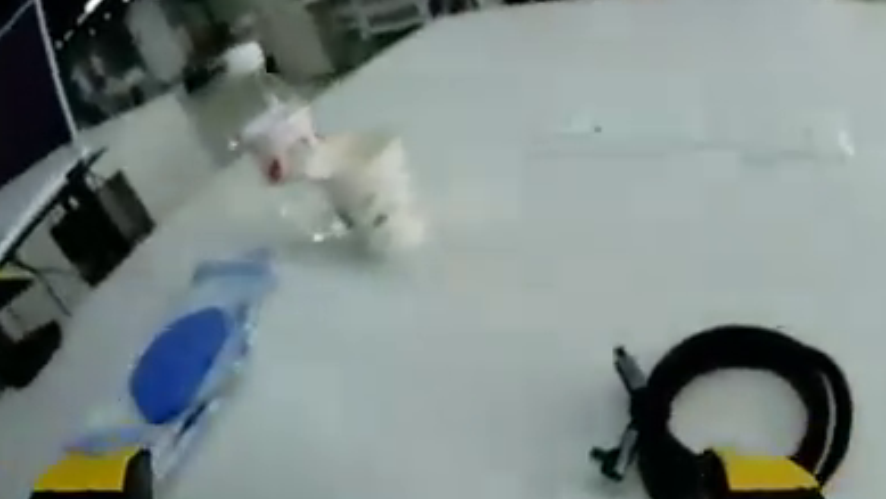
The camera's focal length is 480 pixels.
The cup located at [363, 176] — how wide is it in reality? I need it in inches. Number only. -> 2.3
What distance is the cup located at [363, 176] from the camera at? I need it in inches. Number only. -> 12.3
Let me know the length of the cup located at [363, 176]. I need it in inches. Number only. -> 3.6
